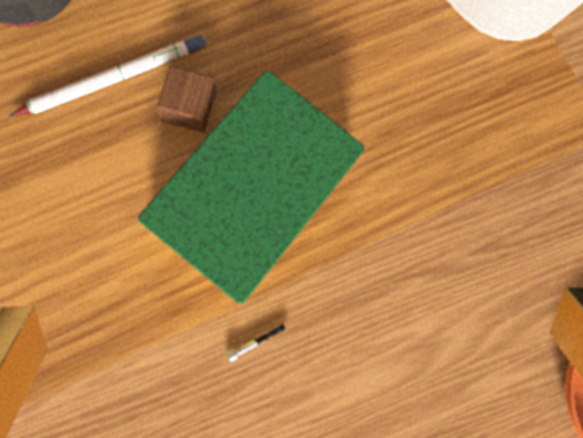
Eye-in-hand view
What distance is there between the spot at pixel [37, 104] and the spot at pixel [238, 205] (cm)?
12
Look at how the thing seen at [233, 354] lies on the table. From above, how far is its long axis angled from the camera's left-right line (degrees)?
28
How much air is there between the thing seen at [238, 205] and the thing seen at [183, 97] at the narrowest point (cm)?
1
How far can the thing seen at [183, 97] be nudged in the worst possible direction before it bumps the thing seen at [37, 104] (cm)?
1
